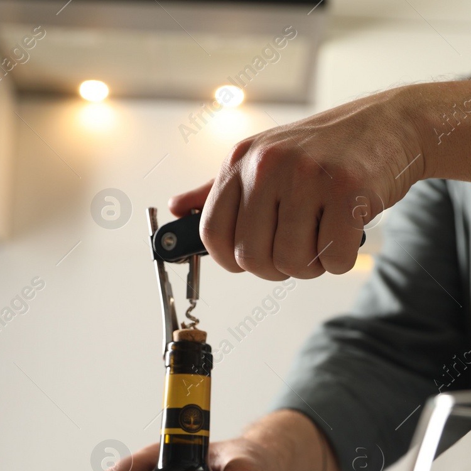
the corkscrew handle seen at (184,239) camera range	0.73 metres
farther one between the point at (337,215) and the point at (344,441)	the point at (344,441)
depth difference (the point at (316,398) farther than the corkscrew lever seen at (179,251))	0.31 metres
